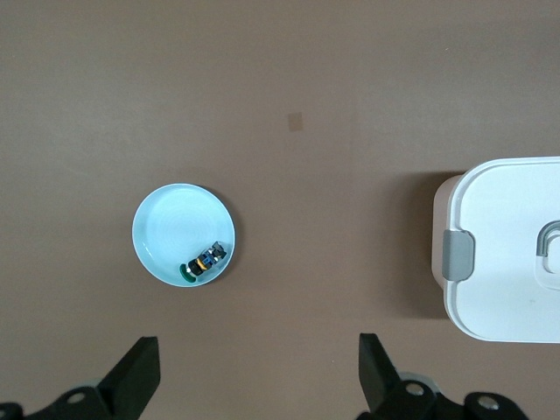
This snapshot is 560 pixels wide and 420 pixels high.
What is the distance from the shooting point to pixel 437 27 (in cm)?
53.3

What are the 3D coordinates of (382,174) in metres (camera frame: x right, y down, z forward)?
(0.168, -0.066, 0.569)

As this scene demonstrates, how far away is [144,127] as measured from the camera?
0.59 metres

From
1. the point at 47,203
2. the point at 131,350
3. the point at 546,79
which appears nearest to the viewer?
the point at 131,350

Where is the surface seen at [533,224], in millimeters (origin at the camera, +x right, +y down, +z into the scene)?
(307, 13, 412)

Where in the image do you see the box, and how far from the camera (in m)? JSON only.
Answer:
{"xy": [507, 249], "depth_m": 0.419}

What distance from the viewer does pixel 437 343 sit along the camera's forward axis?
1.962 feet

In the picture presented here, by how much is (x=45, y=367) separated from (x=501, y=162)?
0.86 m

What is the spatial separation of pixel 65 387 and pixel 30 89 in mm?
572

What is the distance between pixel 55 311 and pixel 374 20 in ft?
2.56

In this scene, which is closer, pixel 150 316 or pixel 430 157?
pixel 430 157

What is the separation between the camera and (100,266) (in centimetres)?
63.1

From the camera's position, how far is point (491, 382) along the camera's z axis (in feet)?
1.96

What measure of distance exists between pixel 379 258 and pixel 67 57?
645 mm

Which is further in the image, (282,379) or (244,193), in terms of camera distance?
(282,379)

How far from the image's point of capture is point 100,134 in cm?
59.9

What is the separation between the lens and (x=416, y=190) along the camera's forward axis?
0.57m

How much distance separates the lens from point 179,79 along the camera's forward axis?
0.57m
